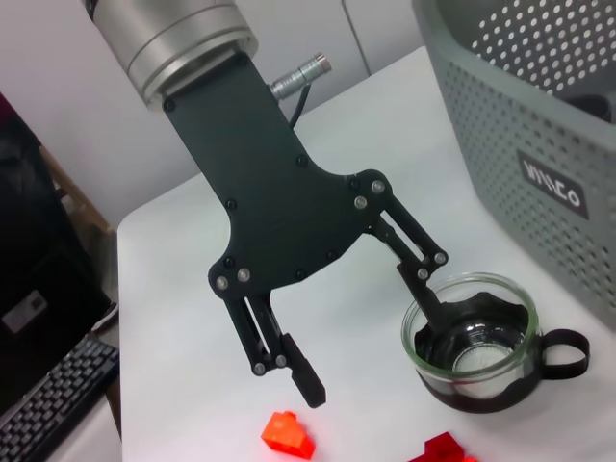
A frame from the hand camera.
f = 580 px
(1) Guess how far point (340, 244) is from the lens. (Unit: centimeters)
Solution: 24.6 cm
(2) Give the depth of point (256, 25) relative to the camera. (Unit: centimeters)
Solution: 67.8 cm
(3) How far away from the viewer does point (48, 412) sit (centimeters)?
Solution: 78.4 cm
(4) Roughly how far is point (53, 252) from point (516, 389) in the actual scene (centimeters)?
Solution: 58.0 cm
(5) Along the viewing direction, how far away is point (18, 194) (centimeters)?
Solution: 66.1 cm
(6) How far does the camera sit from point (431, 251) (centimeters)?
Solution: 26.0 cm
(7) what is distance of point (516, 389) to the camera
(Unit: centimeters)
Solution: 31.1 cm
